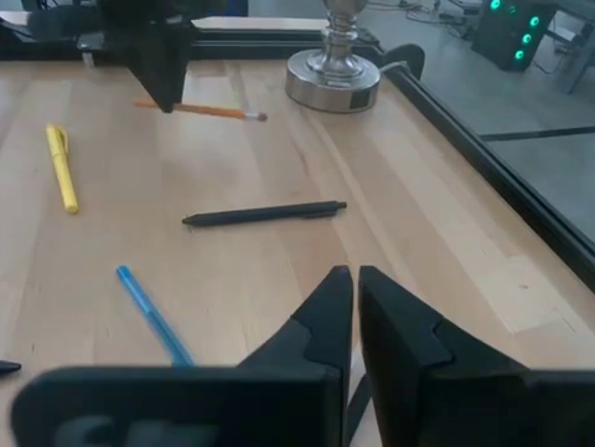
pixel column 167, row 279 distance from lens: 296 millimeters.
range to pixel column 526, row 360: 268 millimeters.
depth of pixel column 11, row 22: 541 millimeters.
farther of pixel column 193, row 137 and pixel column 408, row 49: Pixel column 408, row 49.
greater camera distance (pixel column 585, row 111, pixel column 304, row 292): Pixel column 585, row 111.
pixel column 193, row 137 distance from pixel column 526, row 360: 368 millimeters.
